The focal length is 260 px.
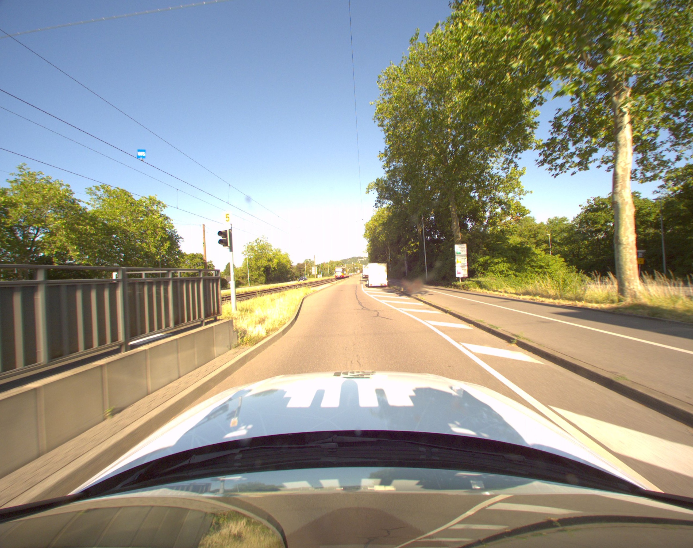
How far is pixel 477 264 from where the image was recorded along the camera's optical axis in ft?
59.6

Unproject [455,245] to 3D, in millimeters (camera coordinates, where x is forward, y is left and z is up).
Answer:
(21214, -8487, 2163)

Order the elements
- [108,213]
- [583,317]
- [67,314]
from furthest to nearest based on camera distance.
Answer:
[108,213] → [583,317] → [67,314]

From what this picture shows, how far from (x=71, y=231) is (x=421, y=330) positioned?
31282 millimetres

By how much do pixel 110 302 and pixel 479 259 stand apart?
19.0 meters

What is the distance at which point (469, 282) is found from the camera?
53.9 feet

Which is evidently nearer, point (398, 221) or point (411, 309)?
point (411, 309)

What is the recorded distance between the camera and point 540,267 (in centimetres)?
1759

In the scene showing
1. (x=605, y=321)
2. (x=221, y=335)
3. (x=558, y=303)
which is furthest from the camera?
(x=558, y=303)

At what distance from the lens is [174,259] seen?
37597 mm

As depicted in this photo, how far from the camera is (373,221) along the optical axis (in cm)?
5650

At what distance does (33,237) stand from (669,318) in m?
37.1

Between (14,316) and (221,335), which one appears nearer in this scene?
(14,316)

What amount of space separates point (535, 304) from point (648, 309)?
2869 millimetres

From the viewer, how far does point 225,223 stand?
875cm

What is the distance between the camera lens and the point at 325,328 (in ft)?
23.9

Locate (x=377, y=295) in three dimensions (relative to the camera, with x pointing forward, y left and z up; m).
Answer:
(17.85, -1.78, -1.56)

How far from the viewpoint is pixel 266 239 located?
75.4m

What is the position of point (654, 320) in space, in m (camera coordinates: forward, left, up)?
(5.80, -6.78, -1.06)

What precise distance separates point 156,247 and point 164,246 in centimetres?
283

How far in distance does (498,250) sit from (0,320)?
20238 mm

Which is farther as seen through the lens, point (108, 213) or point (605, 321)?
point (108, 213)

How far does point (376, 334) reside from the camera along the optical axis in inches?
254
